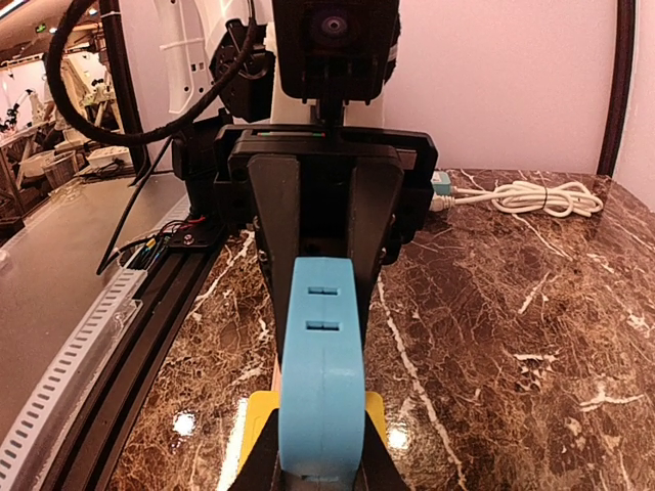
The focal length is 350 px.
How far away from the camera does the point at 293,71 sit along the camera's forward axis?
0.104 m

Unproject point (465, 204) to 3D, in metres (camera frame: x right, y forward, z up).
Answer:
(0.195, 0.435, 0.056)

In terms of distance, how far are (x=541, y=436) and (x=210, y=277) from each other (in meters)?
0.349

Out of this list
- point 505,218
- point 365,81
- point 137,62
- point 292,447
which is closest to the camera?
point 292,447

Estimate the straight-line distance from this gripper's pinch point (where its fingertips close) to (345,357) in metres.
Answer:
0.039

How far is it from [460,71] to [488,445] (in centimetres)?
58.9

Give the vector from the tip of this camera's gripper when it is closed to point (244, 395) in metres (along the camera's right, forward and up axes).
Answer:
(-0.056, 0.153, -0.061)

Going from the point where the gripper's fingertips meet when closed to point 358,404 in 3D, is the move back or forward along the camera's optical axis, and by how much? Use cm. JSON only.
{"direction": "back", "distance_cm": 3.2}

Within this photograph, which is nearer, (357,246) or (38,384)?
(357,246)

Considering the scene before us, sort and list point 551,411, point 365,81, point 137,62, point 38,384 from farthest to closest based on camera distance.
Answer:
1. point 137,62
2. point 38,384
3. point 551,411
4. point 365,81

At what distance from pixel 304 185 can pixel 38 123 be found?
3777mm

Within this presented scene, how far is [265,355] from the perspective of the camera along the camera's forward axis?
28.0cm

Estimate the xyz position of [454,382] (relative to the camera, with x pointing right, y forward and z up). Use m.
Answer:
(0.104, 0.240, -0.103)

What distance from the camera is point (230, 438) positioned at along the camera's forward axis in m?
0.215

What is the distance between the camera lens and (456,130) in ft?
1.976

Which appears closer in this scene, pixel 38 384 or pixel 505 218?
pixel 38 384

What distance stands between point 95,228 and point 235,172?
491 millimetres

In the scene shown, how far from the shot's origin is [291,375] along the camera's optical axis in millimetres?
64

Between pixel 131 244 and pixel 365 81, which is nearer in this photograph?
pixel 365 81

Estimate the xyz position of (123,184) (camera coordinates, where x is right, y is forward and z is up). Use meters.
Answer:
(-0.415, 0.663, 0.132)

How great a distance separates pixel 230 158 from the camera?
0.135m

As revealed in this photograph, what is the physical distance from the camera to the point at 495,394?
223 mm

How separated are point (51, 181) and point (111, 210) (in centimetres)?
22.1

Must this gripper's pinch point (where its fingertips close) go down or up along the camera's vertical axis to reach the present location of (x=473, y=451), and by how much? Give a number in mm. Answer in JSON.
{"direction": "down", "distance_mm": 84}

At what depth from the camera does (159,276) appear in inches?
15.06

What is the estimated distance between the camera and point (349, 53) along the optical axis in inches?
3.86

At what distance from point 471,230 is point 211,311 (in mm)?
320
